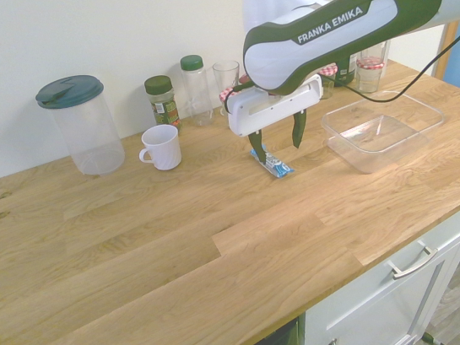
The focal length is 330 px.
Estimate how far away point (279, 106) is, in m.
0.627
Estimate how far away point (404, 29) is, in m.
0.324
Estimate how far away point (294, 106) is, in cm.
64.8
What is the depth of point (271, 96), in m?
0.599
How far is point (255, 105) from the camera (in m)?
0.597
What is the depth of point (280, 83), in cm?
43.1
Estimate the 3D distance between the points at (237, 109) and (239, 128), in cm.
4.0
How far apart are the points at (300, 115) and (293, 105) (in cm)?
4.2
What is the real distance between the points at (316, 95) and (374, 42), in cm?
32.1
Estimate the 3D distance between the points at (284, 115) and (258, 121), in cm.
5.8
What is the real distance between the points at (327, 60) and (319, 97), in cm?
29.2
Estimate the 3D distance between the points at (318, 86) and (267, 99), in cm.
11.7
